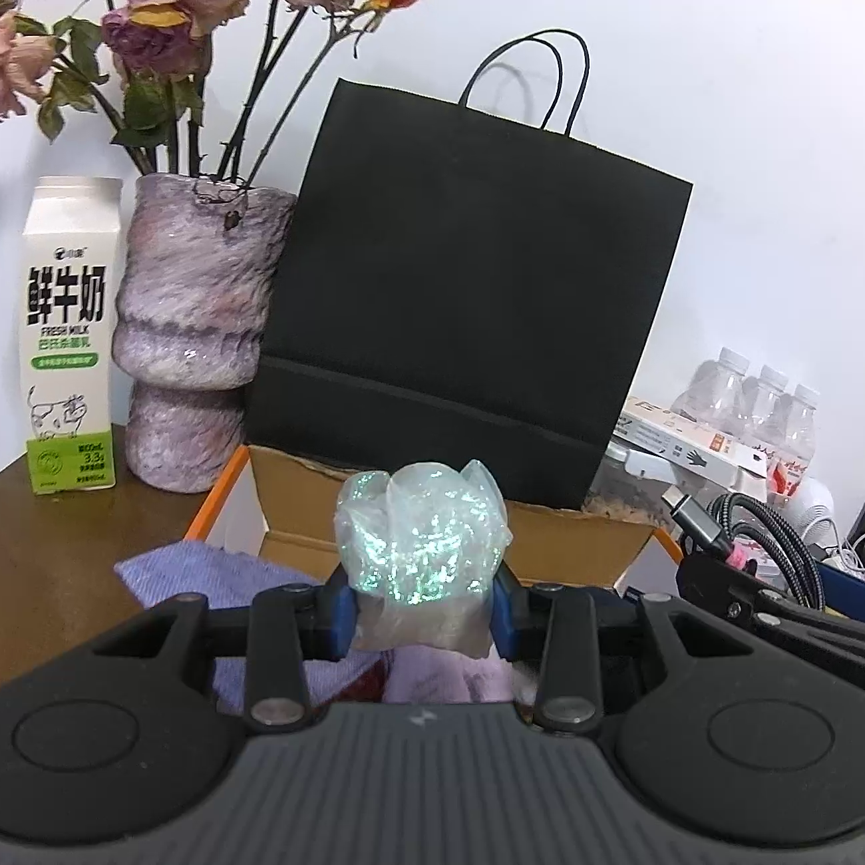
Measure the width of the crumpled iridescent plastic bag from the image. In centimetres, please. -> approximately 4.1 cm
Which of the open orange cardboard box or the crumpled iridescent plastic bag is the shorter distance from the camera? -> the crumpled iridescent plastic bag
